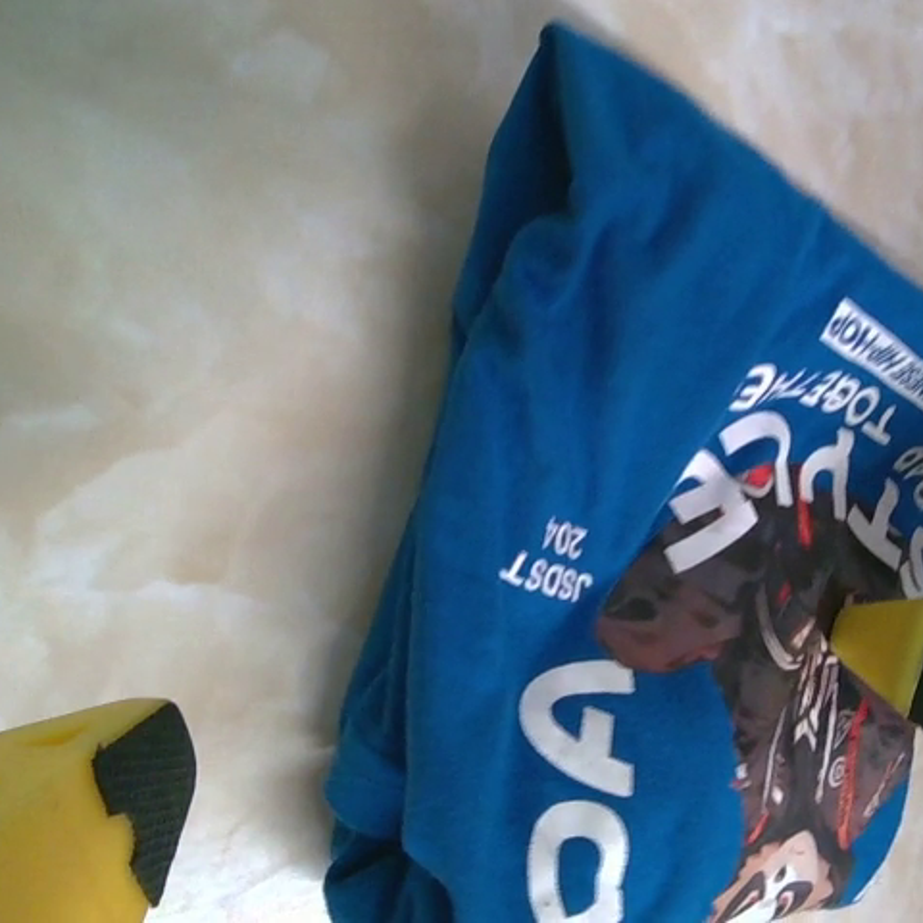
[INFO] the blue cloth at x=522, y=777 offset left or right: 0.3 inches to the left
[INFO] fingertips to the blue cloth at x=522, y=777 along approach axis: 1.7 inches
